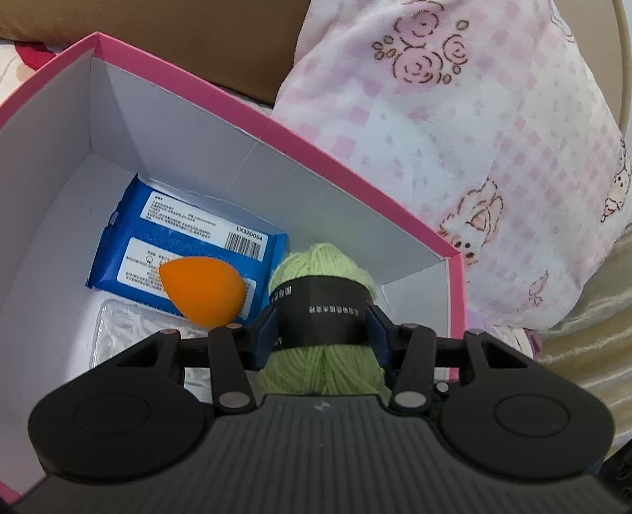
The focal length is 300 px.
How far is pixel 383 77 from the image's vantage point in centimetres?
18.1

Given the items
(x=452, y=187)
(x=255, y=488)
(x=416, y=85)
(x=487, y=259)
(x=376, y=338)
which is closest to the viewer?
(x=255, y=488)

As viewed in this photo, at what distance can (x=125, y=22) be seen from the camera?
0.154 meters

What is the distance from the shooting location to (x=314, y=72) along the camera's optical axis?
0.589ft

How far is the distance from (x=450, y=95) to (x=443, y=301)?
15.2 cm

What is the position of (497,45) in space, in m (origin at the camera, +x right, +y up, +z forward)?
(0.141, 0.163, 0.157)

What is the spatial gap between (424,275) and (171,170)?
19.6cm

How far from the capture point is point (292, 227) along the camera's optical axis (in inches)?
8.28

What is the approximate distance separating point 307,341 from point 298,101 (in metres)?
0.155

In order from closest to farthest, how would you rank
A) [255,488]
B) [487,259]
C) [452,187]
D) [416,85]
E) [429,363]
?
[255,488] → [429,363] → [416,85] → [452,187] → [487,259]

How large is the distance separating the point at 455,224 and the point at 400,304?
8.5 cm

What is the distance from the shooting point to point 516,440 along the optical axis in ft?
0.137

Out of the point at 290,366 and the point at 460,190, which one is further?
the point at 460,190

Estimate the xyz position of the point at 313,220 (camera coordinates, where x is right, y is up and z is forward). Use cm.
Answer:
(-0.2, 2.4, 19.8)

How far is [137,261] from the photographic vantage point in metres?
0.158

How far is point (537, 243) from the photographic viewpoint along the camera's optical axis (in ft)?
0.963

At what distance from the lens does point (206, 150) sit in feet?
0.521

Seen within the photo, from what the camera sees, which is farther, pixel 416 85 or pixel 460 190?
pixel 460 190

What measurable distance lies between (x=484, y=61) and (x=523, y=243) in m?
0.213

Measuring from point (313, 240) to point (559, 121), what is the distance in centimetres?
27.9

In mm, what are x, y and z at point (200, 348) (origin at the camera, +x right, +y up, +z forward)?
(-38, -30, 90)

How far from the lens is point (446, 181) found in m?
0.219

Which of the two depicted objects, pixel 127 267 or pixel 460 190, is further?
pixel 460 190
